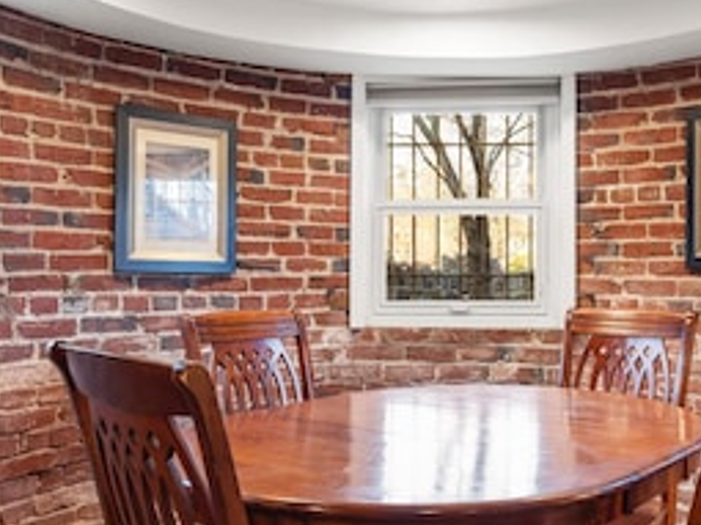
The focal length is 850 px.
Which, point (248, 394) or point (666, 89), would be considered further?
point (666, 89)

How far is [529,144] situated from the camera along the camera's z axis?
375 centimetres

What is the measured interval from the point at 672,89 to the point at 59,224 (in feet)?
7.86

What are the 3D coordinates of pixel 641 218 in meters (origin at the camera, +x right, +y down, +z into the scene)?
(1.21, -0.18, 3.40)

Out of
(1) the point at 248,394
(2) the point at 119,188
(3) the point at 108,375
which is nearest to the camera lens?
(3) the point at 108,375

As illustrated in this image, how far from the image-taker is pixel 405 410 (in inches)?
89.8

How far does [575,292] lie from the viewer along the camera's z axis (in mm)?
3539

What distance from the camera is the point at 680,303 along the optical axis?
10.7 feet

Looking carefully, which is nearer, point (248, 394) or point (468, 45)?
point (248, 394)

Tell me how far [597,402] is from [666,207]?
1.33m

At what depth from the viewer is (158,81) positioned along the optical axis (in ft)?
11.3

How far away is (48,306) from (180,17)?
1112 mm

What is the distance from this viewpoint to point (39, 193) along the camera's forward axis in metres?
3.10

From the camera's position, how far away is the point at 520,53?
3.30 metres

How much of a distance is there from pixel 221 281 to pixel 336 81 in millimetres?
1012

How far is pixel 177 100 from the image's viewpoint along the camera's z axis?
11.4 feet

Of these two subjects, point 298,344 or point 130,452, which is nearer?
point 130,452

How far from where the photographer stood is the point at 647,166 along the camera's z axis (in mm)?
3383

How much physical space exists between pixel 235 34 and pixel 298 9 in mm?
279

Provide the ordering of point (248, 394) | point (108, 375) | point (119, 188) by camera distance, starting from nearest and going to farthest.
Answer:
1. point (108, 375)
2. point (248, 394)
3. point (119, 188)

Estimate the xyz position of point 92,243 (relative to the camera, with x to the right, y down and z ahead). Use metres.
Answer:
(-0.92, -0.07, 3.23)

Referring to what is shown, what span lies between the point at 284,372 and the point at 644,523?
4.08ft

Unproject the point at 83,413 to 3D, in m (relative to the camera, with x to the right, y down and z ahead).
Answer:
(-0.47, 0.27, 1.58)
